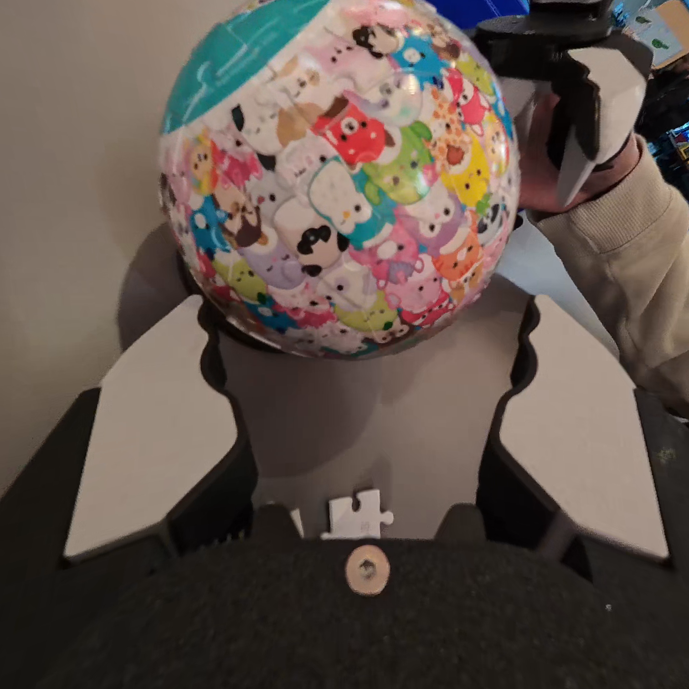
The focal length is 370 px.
**does point (614,81) sit closer to the lens than point (160,118) does
Write 1 for yes and 0 for no.**
1

**What is the direct line distance between point (370,366) and point (661,409)? Tell me briefly.**
About 149 millimeters, straight-line.

**Which sits in front relative to the camera, point (370,366) or point (193,577)? Answer in a sentence.**
It's point (193,577).

**What depth would a depth sensor at the camera report for point (661,409)? Tell me briefly.**
Roughly 74 millimeters.

**How far back from the lens is point (599,83)? Tell me briefly.**
Looks like 128 millimeters.

